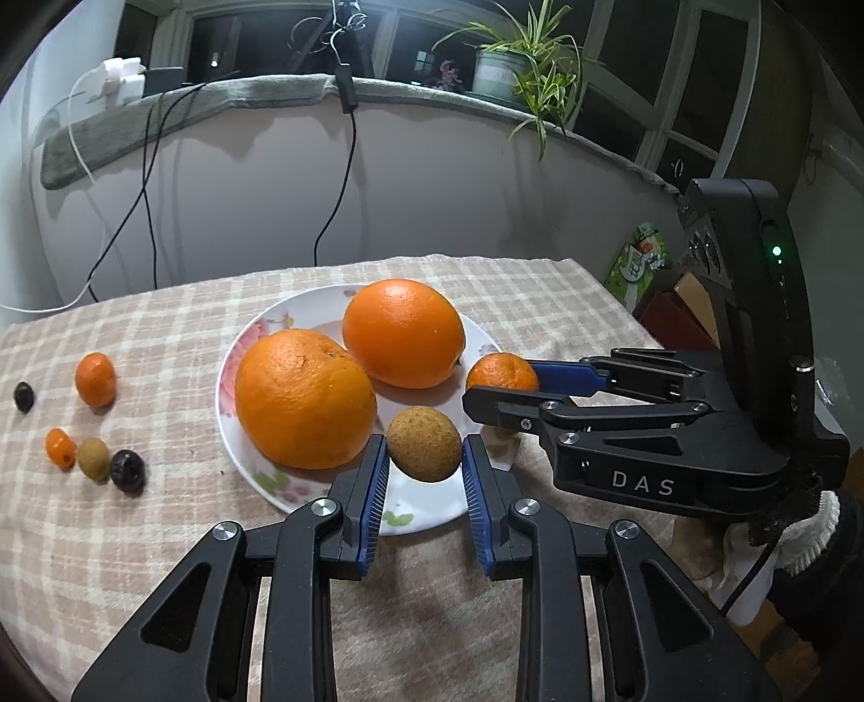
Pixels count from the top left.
If a background remover erased everything farther away than the nearer of the brown fruit at (424, 442) and the small orange fruit at (403, 330), would the brown fruit at (424, 442) survive?
=> yes
If told to leave out the wider object, which of the brown fruit at (424, 442) or the small orange fruit at (403, 330) would you keep?
=> the brown fruit
With a close-up lens at one fixed working distance, which of the small orange fruit at (403, 330) or the brown fruit at (424, 442) would take more scanning to image completely?
=> the small orange fruit
Flicking between left and right images of a stereo camera here, which would appear to jump more: the small orange fruit at (403, 330) or the brown fruit at (424, 442)?
=> the brown fruit
